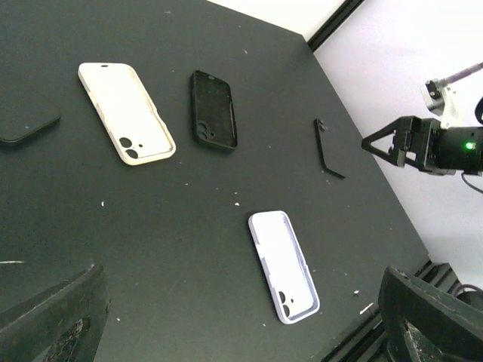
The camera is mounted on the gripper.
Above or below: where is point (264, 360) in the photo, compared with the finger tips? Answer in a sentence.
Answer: In the photo, point (264, 360) is below the finger tips.
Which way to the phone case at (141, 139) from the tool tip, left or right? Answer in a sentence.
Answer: In the photo, the phone case at (141, 139) is found to the left of the gripper.
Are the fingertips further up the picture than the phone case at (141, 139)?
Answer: No.
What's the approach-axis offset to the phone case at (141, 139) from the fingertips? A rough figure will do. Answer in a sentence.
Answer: Depth-wise, along the approach, the phone case at (141, 139) lies in front of the fingers by 29 cm.
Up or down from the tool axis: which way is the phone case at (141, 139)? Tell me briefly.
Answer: The gripper should go down.
